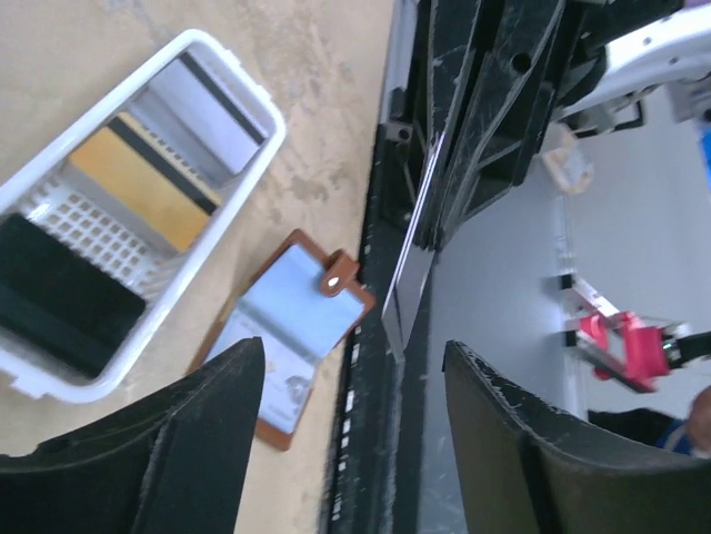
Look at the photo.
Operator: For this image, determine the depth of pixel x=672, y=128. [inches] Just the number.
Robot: 100.9
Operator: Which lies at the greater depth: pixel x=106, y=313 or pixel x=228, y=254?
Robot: pixel x=228, y=254
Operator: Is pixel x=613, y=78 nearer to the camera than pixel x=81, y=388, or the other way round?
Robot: pixel x=81, y=388
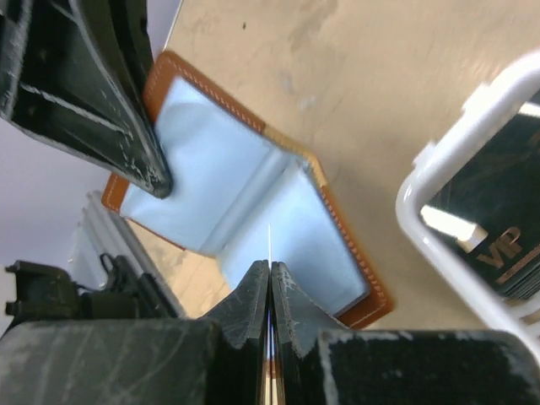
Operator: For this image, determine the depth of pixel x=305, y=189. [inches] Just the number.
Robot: 6.3
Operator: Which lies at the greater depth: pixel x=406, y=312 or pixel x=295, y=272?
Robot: pixel x=406, y=312
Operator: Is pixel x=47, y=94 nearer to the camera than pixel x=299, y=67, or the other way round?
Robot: pixel x=47, y=94
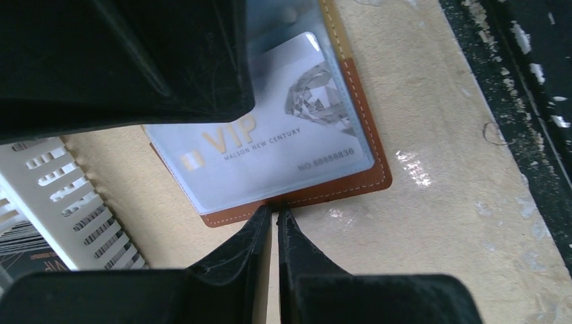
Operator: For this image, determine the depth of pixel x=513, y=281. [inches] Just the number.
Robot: 5.5
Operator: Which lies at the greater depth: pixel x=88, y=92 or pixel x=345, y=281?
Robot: pixel x=88, y=92
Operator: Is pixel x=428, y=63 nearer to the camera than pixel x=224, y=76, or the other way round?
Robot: pixel x=224, y=76
